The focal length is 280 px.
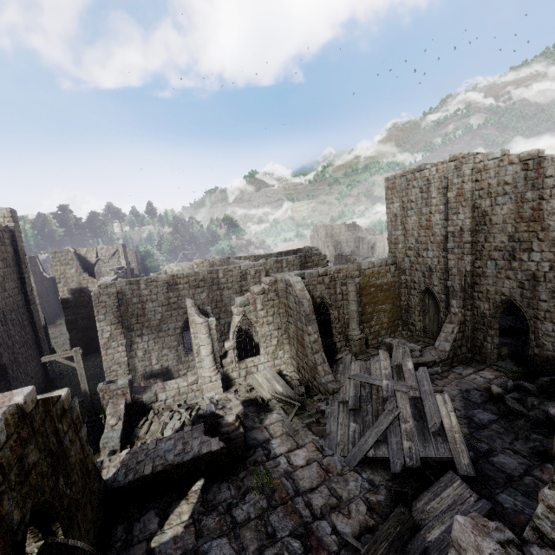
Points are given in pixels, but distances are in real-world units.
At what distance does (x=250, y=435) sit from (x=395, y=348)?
8126 millimetres

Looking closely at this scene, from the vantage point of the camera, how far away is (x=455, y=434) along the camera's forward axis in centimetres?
966

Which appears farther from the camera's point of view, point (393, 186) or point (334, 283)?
point (393, 186)

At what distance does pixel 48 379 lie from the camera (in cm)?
2108

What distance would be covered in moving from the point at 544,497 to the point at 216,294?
17560 mm

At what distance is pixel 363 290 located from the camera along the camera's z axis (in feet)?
64.4

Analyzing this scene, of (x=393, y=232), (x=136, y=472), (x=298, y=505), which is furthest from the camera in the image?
(x=393, y=232)

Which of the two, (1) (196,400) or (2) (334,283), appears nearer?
(1) (196,400)

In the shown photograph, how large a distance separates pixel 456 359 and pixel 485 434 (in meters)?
6.40

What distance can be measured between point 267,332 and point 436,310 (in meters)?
11.8

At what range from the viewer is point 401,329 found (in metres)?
21.5

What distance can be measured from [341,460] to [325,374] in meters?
4.26

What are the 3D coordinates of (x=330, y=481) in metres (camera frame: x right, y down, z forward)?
(1.84, 7.03, 9.55)

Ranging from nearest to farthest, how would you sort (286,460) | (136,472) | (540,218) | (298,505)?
(298,505)
(136,472)
(286,460)
(540,218)

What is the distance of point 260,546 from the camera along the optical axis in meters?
7.75

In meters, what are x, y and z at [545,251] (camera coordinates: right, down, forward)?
(12.49, -1.19, 12.91)

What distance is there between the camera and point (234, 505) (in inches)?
356

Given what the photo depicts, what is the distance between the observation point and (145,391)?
49.4ft

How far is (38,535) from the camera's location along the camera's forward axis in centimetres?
575

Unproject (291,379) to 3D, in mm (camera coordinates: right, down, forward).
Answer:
(852, 6070, 16531)

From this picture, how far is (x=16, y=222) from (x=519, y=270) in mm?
31803

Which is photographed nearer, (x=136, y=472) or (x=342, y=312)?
(x=136, y=472)

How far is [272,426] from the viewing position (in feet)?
41.5
